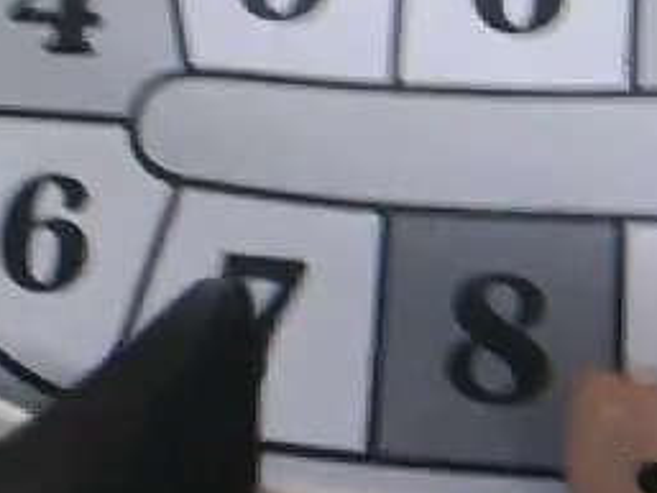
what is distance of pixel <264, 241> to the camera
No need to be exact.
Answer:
26 centimeters
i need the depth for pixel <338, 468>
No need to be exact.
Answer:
25 centimeters
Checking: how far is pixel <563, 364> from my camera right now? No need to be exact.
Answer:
24 centimeters
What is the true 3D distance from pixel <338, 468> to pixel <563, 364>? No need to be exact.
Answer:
5 centimeters
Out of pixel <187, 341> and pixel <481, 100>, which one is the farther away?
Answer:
Pixel <481, 100>
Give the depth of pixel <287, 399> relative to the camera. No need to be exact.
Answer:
26 centimeters
